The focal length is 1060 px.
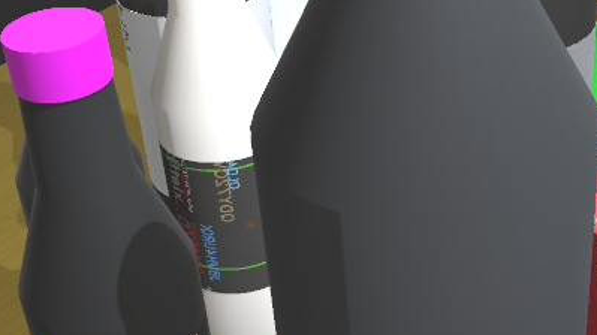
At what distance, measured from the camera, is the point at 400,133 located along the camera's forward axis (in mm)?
228

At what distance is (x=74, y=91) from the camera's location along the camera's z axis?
1.060 feet

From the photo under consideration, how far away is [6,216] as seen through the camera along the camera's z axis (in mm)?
652

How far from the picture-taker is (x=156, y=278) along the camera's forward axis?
35.8cm

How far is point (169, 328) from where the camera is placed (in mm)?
367

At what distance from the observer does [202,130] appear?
1.513 feet

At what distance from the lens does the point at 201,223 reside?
1.614 feet

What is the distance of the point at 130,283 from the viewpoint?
1.158 feet

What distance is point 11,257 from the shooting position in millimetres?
618
